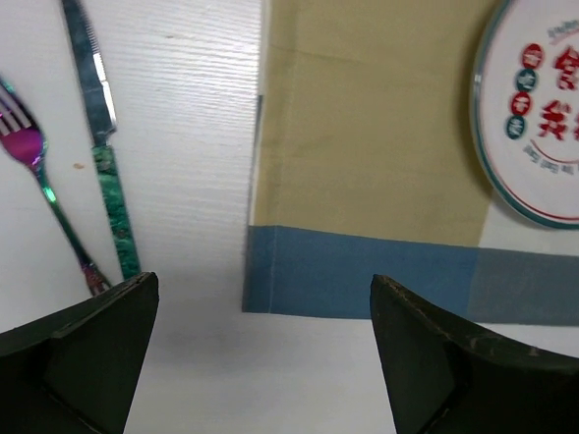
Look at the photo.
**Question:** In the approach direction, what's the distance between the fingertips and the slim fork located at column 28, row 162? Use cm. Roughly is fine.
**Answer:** Around 11 cm forward.

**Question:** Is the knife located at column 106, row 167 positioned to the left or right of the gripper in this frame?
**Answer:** I'm going with left.

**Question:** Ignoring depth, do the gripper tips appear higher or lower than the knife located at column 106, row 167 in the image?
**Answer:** In the image, the gripper tips appear lower than the knife located at column 106, row 167.

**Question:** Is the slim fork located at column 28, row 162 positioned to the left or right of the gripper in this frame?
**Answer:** Left, judging by the image.

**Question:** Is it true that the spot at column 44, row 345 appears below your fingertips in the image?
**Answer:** Yes.

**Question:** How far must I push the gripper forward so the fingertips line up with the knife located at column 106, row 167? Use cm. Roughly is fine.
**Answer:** Close to 11 cm.

